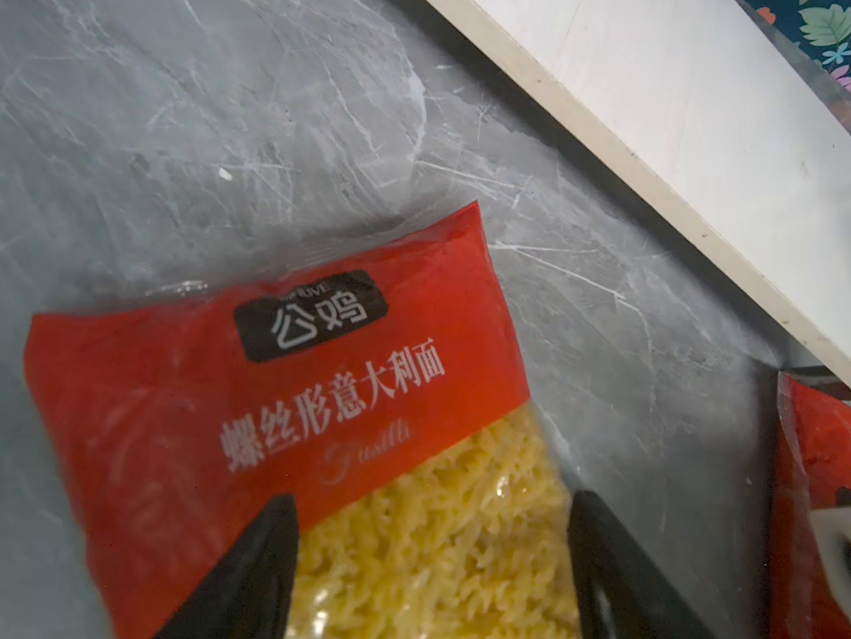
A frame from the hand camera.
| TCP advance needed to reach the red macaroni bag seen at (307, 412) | 0.04 meters |
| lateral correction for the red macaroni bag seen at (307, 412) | left |
